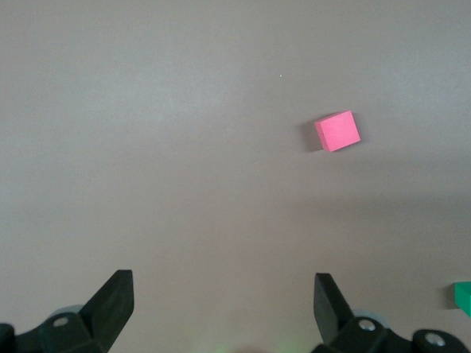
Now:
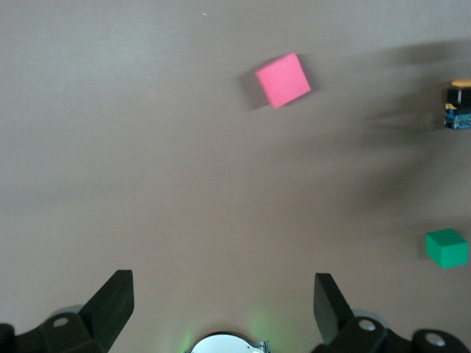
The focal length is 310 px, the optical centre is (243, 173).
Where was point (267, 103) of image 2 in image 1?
[322, 148]
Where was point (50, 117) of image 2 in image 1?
[145, 140]
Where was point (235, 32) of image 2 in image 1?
[302, 91]
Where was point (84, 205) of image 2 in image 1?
[155, 216]
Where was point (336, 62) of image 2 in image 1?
[381, 122]
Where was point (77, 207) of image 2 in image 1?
[148, 217]
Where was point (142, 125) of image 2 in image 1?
[216, 154]
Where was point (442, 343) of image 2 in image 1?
on the gripper
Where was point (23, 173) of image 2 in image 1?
[112, 182]
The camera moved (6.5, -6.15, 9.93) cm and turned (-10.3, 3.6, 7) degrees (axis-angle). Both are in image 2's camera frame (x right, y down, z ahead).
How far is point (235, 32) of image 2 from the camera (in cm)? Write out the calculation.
Match in image 1: (302, 91)
Lens distortion: small
With the camera's turn undone = (302, 91) rotated by (10.3, -3.6, -7) degrees = (271, 23)
Disparity in x = 271 − 235 = 36 px
Pixels from centre = 271 − 243 = 28 px
Depth = (focal length × move right − pixels from centre × move ahead) / disparity = (310 × 6.5 − 28 × 9.93) / 36 = (2015 − 278.04) / 36 = 1736.96 / 36 = 48.2 cm
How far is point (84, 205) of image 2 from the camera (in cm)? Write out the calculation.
Match in image 1: (155, 216)
Lens distortion: small
With the camera's turn undone = (155, 216) rotated by (10.3, -3.6, -7) degrees = (137, 172)
Disparity in x = 137 − 84 = 53 px
Pixels from centre = 137 − 243 = -106 px
Depth = (focal length × move right − pixels from centre × move ahead) / disparity = (310 × 6.5 − (-106) × 9.93) / 53 = (2015 − (-1052.58)) / 53 = 3067.58 / 53 = 57.9 cm
